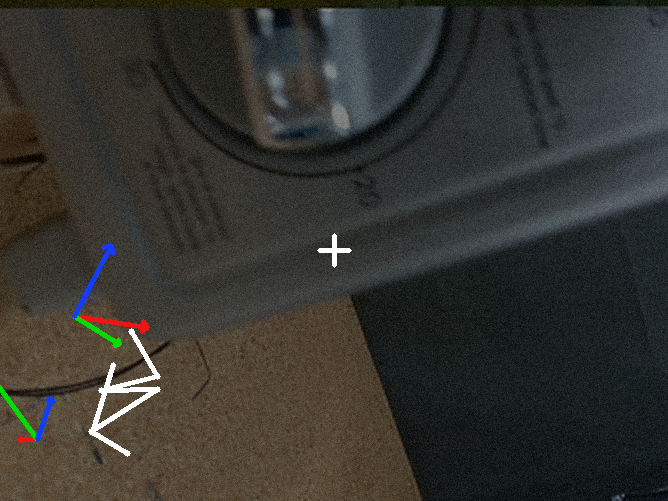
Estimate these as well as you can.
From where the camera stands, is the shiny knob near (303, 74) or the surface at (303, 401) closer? the shiny knob near (303, 74)
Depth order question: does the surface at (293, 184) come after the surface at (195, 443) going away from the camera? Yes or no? no
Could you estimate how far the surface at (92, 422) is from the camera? roughly 19.1 cm
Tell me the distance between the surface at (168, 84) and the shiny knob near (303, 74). roughly 3.0 cm
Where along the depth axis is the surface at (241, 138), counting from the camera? roughly 8.7 cm
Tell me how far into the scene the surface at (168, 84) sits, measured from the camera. roughly 8.6 cm
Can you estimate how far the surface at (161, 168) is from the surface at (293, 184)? roughly 1.9 cm
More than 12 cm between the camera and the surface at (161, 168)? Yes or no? no
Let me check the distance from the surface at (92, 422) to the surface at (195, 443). roughly 5.5 cm
